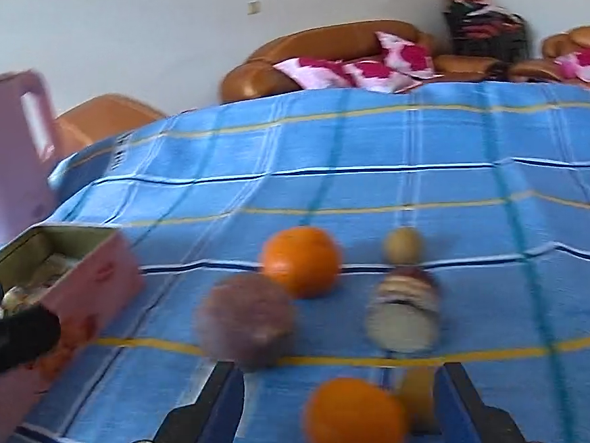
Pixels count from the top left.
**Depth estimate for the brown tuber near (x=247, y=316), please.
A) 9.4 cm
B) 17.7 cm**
B

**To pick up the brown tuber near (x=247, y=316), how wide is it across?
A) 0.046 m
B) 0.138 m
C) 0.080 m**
A

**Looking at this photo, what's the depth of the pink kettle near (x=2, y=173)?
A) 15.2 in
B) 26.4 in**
A

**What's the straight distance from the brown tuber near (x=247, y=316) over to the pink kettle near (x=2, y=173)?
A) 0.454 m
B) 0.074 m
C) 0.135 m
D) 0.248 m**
A

